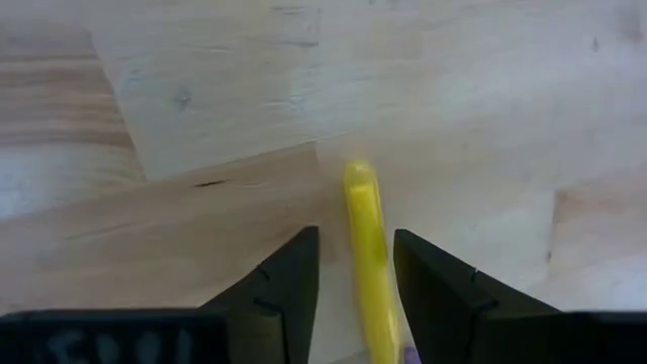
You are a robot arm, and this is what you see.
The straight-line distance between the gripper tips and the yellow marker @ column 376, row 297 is 2.0 centimeters.
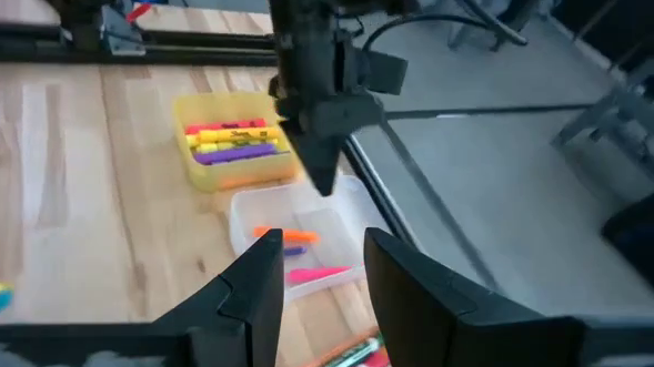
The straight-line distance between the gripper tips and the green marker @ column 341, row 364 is 33.0 centimeters.
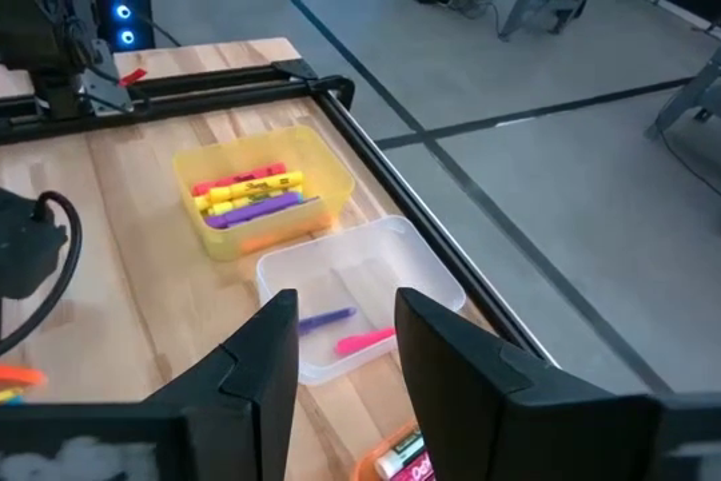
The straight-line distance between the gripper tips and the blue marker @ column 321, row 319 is 36.1 centimeters.
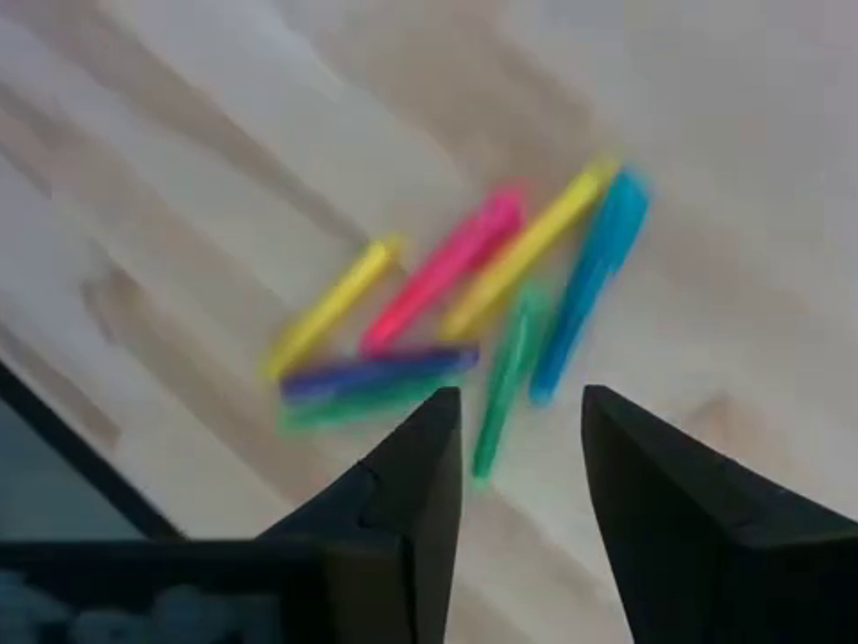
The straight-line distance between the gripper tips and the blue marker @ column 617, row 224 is 10.3 centimeters.
